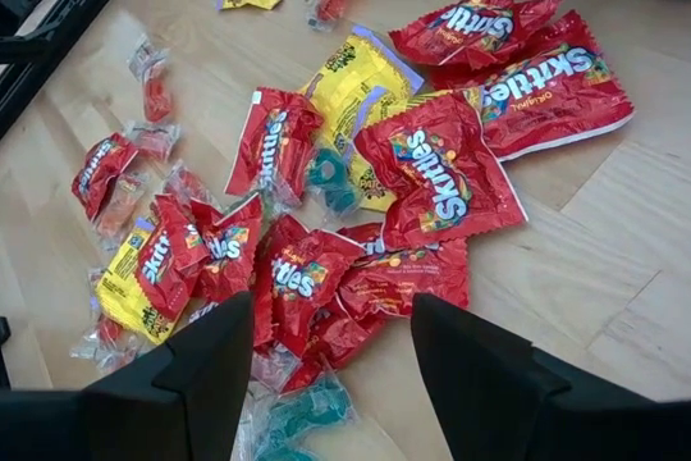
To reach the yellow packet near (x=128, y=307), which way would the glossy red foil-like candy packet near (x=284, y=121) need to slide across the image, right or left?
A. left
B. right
A
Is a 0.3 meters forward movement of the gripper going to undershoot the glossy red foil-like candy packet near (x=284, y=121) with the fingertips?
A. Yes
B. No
B
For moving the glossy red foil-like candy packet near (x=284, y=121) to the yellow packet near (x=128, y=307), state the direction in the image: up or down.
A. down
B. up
A
